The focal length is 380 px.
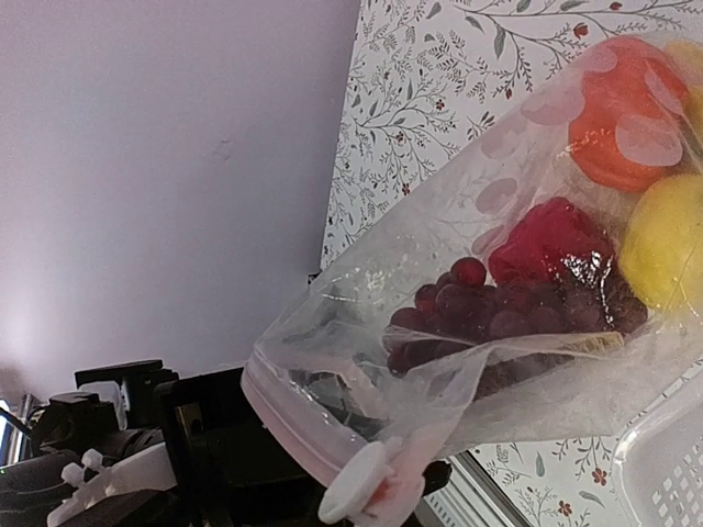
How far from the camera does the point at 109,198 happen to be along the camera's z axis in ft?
1.874

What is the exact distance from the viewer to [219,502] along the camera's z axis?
0.114 metres

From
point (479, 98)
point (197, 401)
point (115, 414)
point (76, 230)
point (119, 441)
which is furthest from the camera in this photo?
point (76, 230)

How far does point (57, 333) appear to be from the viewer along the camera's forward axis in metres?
0.617

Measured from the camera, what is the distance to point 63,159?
49.9cm

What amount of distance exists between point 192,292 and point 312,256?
271 millimetres

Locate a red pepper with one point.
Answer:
(549, 243)

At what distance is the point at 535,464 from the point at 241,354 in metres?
0.696

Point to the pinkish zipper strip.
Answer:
(291,423)

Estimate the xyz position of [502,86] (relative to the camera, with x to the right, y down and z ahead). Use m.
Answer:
(0.152, -0.179, 0.333)

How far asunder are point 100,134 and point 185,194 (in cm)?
19.7

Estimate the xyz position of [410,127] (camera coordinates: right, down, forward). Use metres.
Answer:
(0.077, -0.179, 0.478)

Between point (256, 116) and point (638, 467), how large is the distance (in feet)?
2.303

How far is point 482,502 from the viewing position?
0.388 metres

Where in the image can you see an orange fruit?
(626, 121)

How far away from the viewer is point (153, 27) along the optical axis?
0.477 m

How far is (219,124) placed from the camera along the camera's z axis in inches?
23.91

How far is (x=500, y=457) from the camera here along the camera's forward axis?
36.6cm

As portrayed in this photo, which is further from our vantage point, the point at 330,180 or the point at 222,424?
the point at 330,180

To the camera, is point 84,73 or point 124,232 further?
point 124,232
